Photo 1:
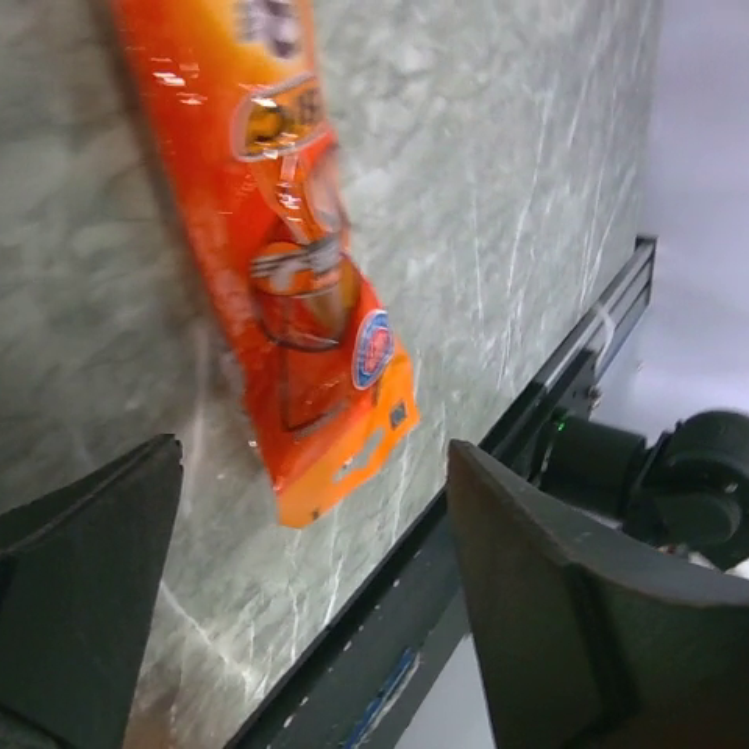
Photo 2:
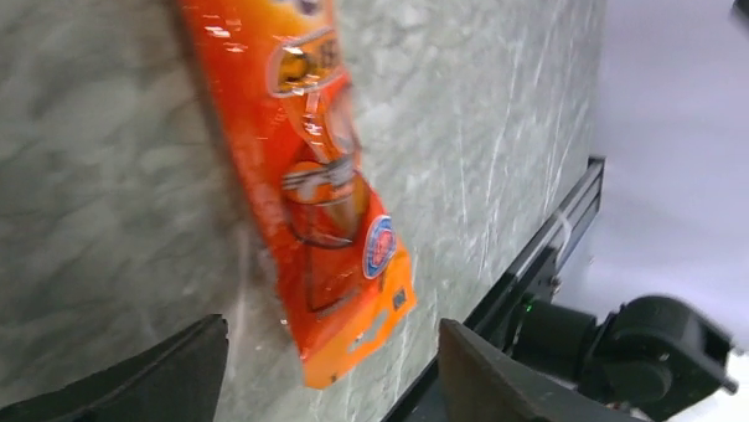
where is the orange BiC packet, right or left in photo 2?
Left
